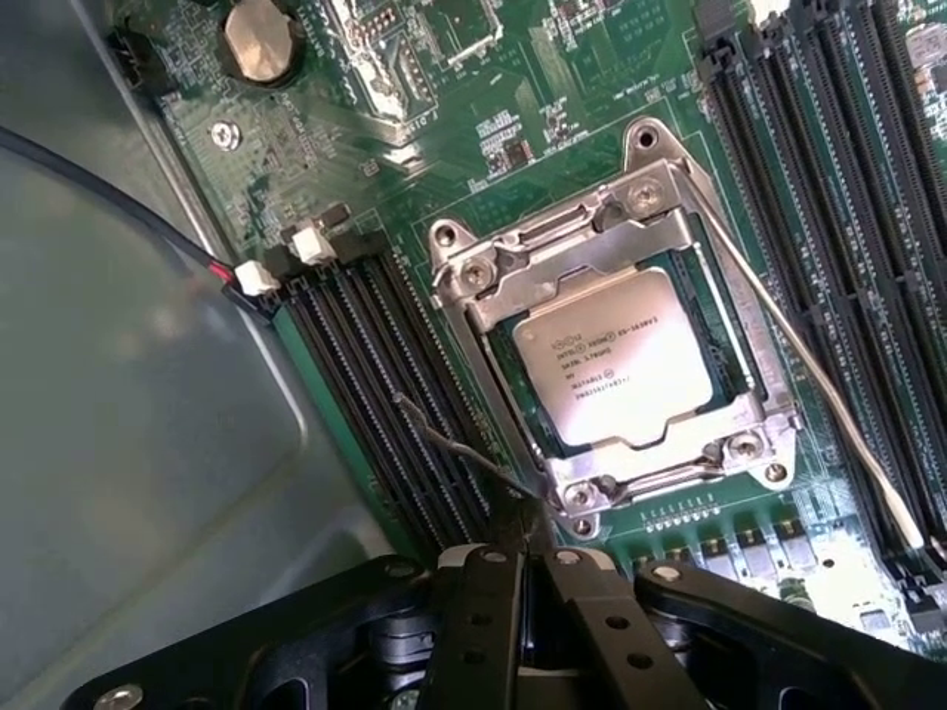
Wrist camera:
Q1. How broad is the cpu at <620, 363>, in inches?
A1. 1.7

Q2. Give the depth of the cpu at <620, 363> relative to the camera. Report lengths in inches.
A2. 5.9

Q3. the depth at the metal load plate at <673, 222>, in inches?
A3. 5.4

